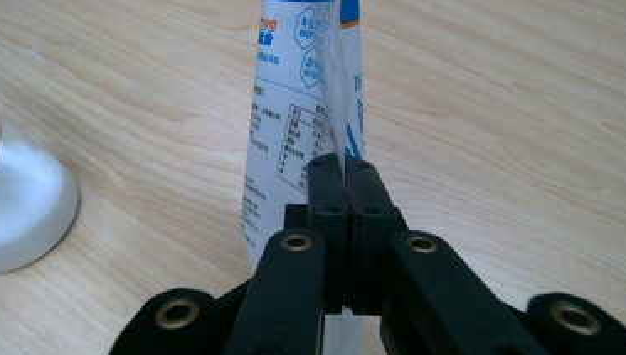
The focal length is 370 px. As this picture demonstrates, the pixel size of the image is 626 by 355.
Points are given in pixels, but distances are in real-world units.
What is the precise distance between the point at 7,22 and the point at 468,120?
0.382 meters

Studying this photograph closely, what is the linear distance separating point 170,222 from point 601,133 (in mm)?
325

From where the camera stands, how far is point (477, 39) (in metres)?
0.319

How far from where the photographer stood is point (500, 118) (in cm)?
28.4

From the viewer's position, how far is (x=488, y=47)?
0.316 meters

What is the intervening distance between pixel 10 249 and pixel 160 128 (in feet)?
0.373

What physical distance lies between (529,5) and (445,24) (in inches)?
3.56

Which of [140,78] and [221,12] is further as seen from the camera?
[221,12]

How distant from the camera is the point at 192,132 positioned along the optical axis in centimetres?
26.2

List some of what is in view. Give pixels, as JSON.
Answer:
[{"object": "pouch", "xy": [305, 98]}]

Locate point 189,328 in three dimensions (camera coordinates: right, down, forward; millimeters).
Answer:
(-19, 23, 55)

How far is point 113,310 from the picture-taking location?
209mm

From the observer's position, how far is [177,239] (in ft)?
0.750

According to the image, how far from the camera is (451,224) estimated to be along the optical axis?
24.5 cm

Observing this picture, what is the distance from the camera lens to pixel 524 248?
0.241 metres

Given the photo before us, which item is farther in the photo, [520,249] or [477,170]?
[477,170]

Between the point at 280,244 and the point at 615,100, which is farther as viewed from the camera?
the point at 615,100

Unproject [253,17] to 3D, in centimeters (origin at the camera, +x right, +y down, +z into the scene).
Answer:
(-5.2, -13.9, 31.4)
